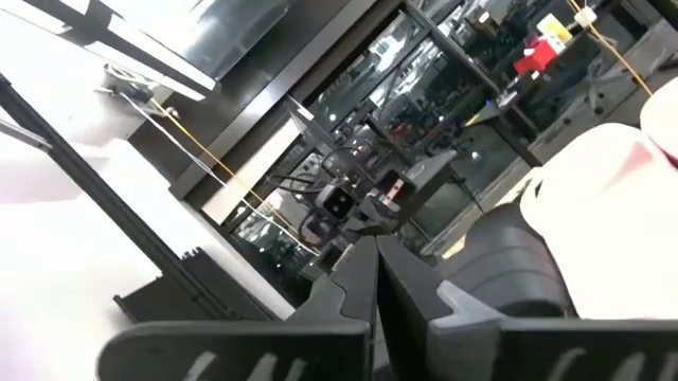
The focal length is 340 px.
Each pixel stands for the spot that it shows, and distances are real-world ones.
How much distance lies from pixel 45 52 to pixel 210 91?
1089 millimetres

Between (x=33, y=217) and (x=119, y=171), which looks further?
(x=119, y=171)

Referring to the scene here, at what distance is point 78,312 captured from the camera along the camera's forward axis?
2688mm

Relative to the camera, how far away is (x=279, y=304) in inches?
142.27

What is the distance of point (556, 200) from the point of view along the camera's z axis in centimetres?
27.8

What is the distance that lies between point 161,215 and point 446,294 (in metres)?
3.957

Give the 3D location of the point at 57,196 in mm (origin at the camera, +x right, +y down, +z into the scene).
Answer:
(-2756, 43, 3248)

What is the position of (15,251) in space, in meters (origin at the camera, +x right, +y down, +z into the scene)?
(-2.618, 0.472, 2.694)

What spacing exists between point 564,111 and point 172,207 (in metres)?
4.212

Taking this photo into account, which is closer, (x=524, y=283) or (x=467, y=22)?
(x=524, y=283)

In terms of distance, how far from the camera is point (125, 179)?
11.495 ft

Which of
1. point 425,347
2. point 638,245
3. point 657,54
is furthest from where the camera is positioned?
point 657,54

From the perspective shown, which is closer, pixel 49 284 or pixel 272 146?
pixel 49 284

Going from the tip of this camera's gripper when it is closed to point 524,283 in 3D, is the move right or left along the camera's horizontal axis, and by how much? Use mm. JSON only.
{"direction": "right", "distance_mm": 100}

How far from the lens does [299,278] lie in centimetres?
376.1

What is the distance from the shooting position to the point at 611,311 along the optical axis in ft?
0.545

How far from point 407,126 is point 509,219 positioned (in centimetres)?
369.8

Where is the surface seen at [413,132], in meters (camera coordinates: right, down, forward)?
(0.756, -0.658, 3.832)

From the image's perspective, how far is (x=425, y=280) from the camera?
73mm

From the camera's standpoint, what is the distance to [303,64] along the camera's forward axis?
3601mm

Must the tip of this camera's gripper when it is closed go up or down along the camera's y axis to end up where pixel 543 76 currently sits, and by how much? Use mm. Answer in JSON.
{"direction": "up", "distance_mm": 812}

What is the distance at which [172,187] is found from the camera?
3.609 meters

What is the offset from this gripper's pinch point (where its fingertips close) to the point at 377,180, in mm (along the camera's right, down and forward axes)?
(38, -36, 415)

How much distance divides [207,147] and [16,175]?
1522 millimetres

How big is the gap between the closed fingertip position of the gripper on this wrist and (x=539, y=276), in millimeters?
157

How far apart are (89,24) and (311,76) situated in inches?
95.02

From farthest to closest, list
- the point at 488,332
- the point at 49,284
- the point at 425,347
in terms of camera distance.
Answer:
the point at 49,284 > the point at 425,347 > the point at 488,332
